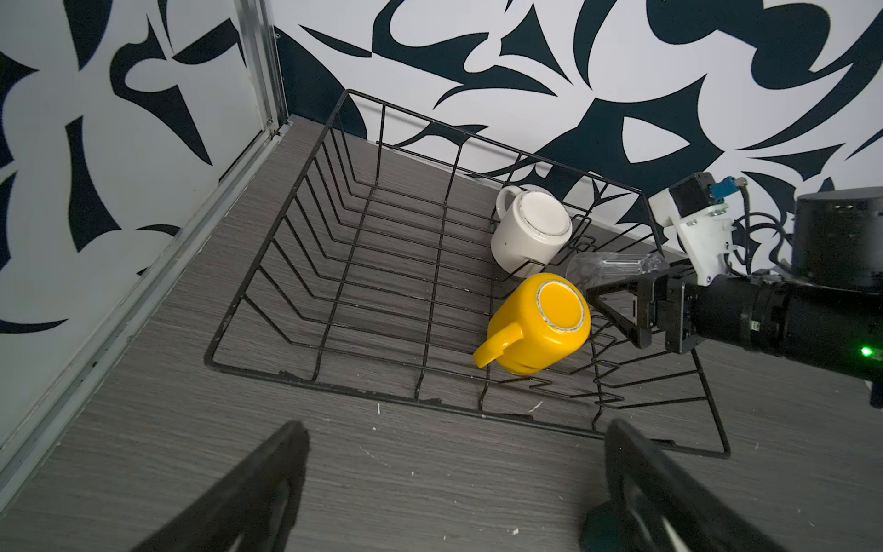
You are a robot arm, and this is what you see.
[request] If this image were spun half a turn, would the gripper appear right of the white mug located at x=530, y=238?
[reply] yes
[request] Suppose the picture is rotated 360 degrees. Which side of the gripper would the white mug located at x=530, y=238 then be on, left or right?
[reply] right
